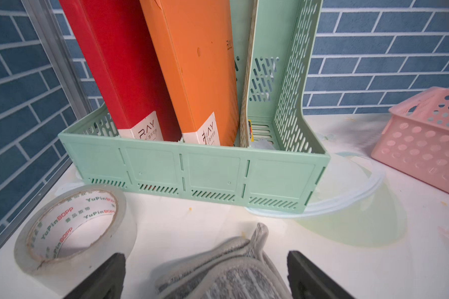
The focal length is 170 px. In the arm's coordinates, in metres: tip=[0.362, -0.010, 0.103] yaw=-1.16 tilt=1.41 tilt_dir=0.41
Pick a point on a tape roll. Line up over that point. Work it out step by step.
Tape roll: at (74, 226)
Going straight down, the gripper lands at: (207, 296)
Gap right in the image: about -0.159 m
Gap up in the image: about 0.067 m
Image right, in the arm's axes = (cos(yaw), sin(yaw)) = (cos(-1.16), sin(-1.16)) = (0.399, -0.917)
Image up, in the arm's axes = (-sin(yaw), cos(yaw)) = (0.917, 0.399)
Move = gap right * image right + gap up * image up = -0.159 * (0.399, -0.917) + 0.067 * (0.917, 0.399) = (-0.002, 0.173) m
New position = tip + move = (0.362, -0.010) + (-0.002, 0.173) = (0.360, 0.163) m
Length of the move = sqrt((-0.002)^2 + 0.173^2) = 0.173 m
Lined up to begin with (within 0.02 m)? 0.173 >= 0.02, so no
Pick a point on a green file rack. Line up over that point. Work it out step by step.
Green file rack: at (204, 169)
Going straight down, the gripper lands at: (207, 296)
Gap right in the image: about -0.004 m
Gap up in the image: about 0.110 m
Image right, in the arm's axes = (cos(yaw), sin(yaw)) = (cos(-1.16), sin(-1.16)) = (0.399, -0.917)
Image up, in the arm's axes = (-sin(yaw), cos(yaw)) = (0.917, 0.399)
Move = gap right * image right + gap up * image up = -0.004 * (0.399, -0.917) + 0.110 * (0.917, 0.399) = (0.099, 0.048) m
New position = tip + move = (0.362, -0.010) + (0.099, 0.048) = (0.461, 0.038) m
Length of the move = sqrt(0.099^2 + 0.048^2) = 0.110 m
Lined up to begin with (within 0.02 m)? 0.110 >= 0.02, so no
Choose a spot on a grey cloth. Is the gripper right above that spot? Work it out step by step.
Grey cloth: at (226, 274)
Going straight down, the gripper lands at: (207, 296)
Gap right in the image: about 0.017 m
Gap up in the image: about 0.017 m
Image right, in the arm's axes = (cos(yaw), sin(yaw)) = (cos(-1.16), sin(-1.16)) = (0.399, -0.917)
Image up, in the arm's axes = (-sin(yaw), cos(yaw)) = (0.917, 0.399)
Move = gap right * image right + gap up * image up = 0.017 * (0.399, -0.917) + 0.017 * (0.917, 0.399) = (0.022, -0.009) m
New position = tip + move = (0.362, -0.010) + (0.022, -0.009) = (0.384, -0.019) m
Length of the move = sqrt(0.022^2 + (-0.009)^2) = 0.024 m
Lined up (within 0.02 m)? 0.024 >= 0.02, so no
